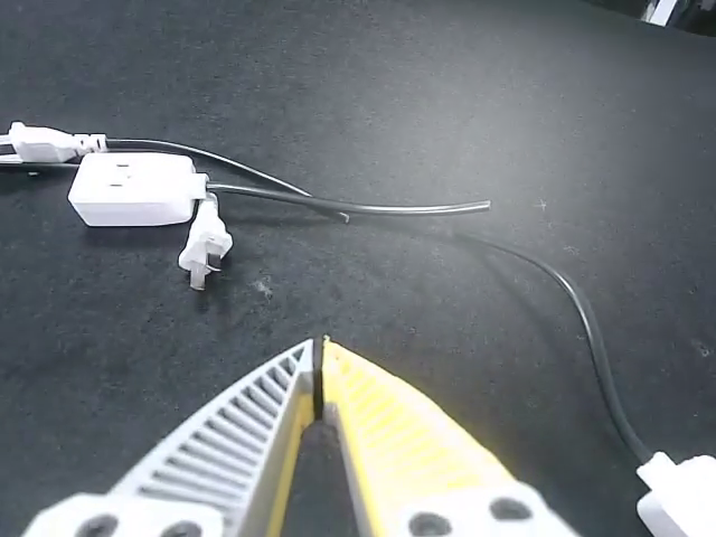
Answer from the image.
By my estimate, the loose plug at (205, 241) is 8.2 inches from the camera.
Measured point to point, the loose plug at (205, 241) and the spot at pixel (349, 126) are 4.4 inches apart.
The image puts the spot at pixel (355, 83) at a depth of 11.7 inches.
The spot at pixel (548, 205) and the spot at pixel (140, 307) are 7.7 inches apart.
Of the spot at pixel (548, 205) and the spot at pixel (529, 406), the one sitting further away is the spot at pixel (548, 205).
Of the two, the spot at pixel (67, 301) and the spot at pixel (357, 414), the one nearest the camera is the spot at pixel (357, 414).
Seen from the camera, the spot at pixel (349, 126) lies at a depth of 10.9 inches.
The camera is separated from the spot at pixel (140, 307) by 8.2 inches.
